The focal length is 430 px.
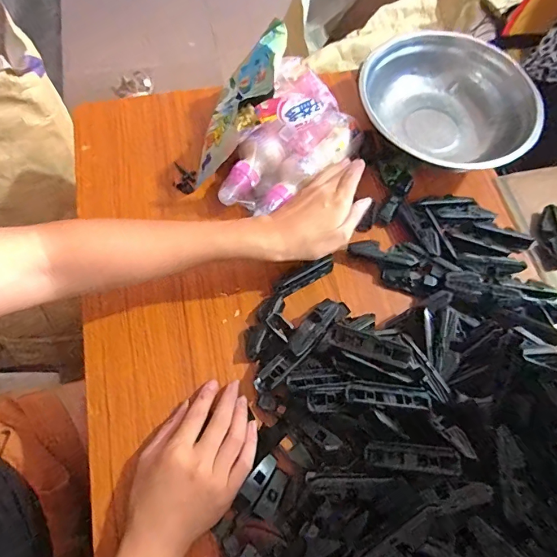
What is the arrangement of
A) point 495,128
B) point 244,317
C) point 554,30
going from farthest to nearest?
point 554,30
point 495,128
point 244,317

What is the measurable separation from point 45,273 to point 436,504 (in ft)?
1.123

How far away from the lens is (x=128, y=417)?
15.63 inches

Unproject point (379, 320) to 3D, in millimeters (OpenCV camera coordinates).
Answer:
(106, 44, 449)

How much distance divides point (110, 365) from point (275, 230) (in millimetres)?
206

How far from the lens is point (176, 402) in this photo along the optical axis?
0.402 metres

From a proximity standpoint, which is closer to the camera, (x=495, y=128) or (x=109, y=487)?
(x=109, y=487)

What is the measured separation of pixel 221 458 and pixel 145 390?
0.107 meters

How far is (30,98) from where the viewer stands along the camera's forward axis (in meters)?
0.614

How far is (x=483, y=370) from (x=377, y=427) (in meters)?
0.109

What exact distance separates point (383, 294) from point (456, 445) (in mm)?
167

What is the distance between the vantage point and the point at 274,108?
1.248ft

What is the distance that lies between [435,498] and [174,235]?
29.3 centimetres

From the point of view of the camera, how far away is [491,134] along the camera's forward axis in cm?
51.5

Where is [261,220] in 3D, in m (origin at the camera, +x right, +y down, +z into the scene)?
(-0.016, -0.054, 0.398)

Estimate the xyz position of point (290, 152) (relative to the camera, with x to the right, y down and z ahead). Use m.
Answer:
(0.013, -0.138, 0.471)

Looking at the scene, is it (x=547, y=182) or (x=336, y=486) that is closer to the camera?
(x=336, y=486)

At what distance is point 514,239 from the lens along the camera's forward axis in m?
0.480

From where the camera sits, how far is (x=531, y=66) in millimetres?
812

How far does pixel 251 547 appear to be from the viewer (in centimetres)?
34.8

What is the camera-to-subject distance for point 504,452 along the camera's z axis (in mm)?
352

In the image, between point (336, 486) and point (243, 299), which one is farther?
point (243, 299)

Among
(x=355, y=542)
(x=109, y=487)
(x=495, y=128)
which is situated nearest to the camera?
(x=355, y=542)
